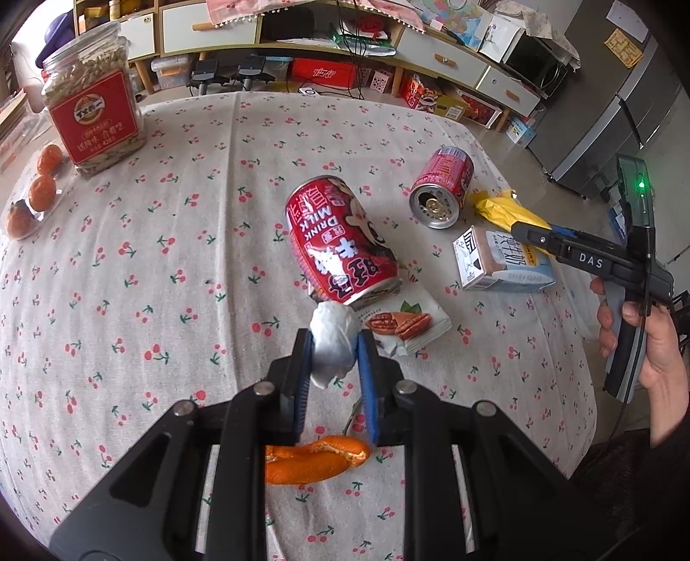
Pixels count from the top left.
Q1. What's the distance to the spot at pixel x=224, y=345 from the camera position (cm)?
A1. roughly 15.1 centimeters

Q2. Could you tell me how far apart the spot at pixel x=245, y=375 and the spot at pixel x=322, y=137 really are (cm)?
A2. roughly 24.3 centimeters

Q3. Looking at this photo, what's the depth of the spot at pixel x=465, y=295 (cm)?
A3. roughly 21.6 centimeters

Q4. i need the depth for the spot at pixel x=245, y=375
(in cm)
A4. roughly 14.7 centimeters

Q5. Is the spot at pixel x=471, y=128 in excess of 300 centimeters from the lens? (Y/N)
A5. N

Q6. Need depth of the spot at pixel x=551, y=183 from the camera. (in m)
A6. roughly 1.191 meters

